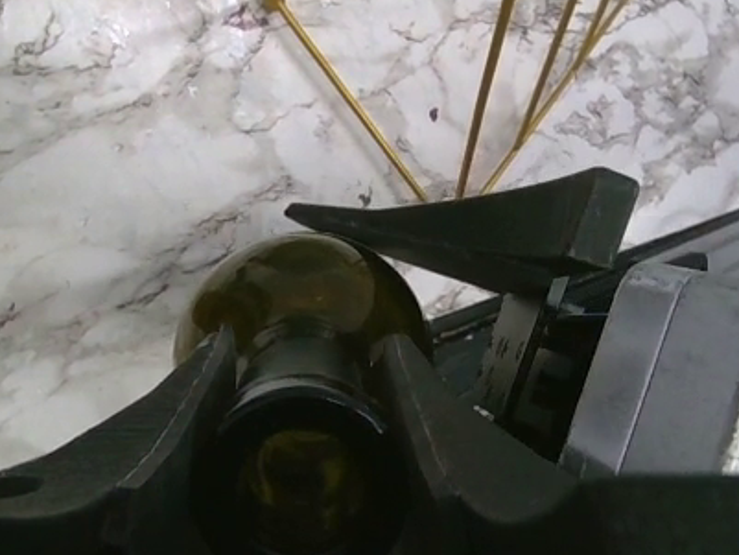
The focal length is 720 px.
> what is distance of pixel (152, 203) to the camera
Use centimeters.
The camera is 38 cm from pixel (152, 203).
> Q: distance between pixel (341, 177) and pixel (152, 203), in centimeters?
Just about 12 cm.
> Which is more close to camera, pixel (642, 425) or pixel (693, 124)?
The nearer one is pixel (642, 425).
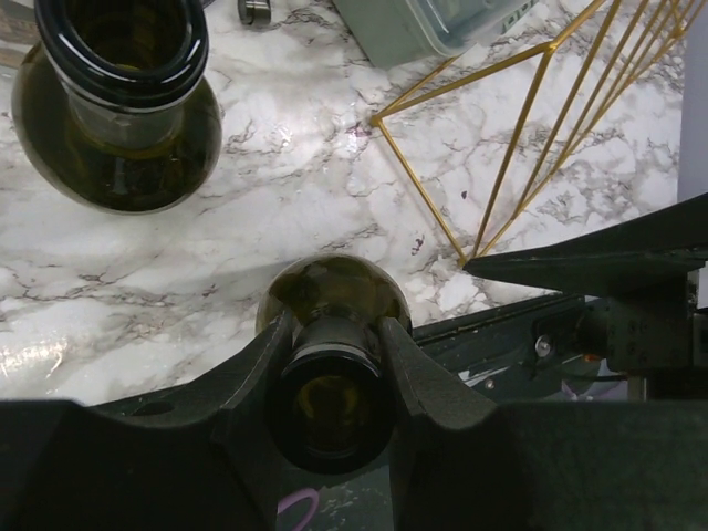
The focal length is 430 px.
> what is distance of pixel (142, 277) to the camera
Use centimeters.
The camera is 34 cm from pixel (142, 277).
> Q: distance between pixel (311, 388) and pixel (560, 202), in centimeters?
Just about 55 cm.
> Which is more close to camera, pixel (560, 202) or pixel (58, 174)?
The nearer one is pixel (58, 174).
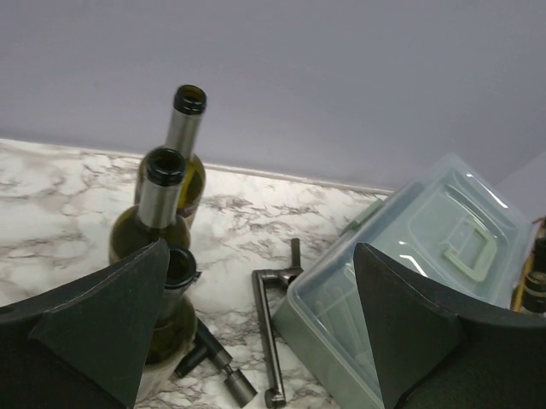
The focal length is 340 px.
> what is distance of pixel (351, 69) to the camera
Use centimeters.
The camera is 54 cm from pixel (351, 69).
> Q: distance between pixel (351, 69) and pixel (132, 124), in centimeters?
Just about 37 cm.
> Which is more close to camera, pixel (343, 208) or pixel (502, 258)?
The nearer one is pixel (502, 258).
